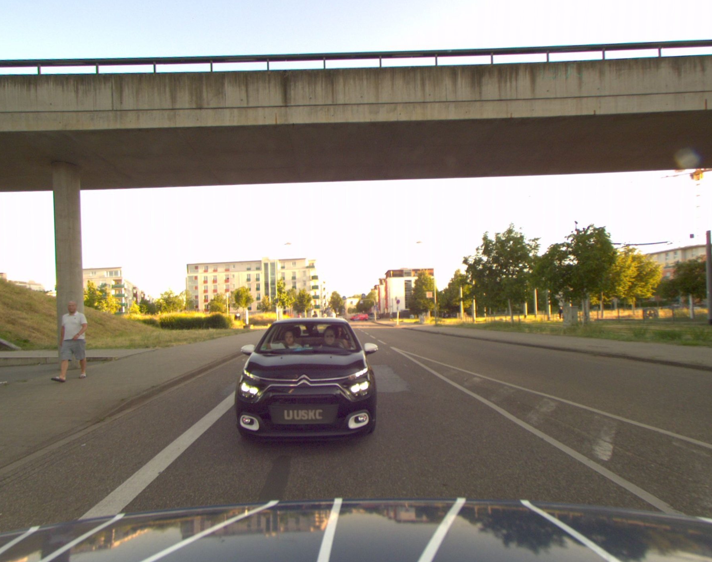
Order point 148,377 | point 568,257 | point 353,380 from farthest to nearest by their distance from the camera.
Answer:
point 568,257 → point 148,377 → point 353,380

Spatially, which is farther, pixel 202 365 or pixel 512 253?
pixel 512 253

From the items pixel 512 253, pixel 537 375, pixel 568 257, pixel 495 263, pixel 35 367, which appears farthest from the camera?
pixel 495 263

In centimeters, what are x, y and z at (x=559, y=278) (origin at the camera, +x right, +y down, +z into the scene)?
(1124, -6, 2085)

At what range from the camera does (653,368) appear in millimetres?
10226

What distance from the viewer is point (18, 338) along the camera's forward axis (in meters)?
15.0

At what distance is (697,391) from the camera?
7282 millimetres

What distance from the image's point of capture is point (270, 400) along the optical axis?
3684mm

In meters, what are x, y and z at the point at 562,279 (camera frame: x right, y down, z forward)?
(11.35, 0.00, 20.72)

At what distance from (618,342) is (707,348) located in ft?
10.3

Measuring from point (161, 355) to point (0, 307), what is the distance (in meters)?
12.0

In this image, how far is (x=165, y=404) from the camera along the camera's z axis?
6.43 m

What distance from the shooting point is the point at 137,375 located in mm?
8732

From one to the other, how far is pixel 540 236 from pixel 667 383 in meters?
22.0

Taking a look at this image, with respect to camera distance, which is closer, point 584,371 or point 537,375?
point 537,375

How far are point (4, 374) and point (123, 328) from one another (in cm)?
1731

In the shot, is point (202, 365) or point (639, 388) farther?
point (202, 365)

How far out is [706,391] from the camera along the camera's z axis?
7248 mm

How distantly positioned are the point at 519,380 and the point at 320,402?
21.0ft

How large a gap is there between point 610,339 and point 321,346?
16.5 meters

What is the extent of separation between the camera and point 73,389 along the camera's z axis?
725 centimetres

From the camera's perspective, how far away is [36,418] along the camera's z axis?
17.3ft

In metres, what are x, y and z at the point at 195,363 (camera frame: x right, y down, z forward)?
(-4.95, 2.55, 10.73)
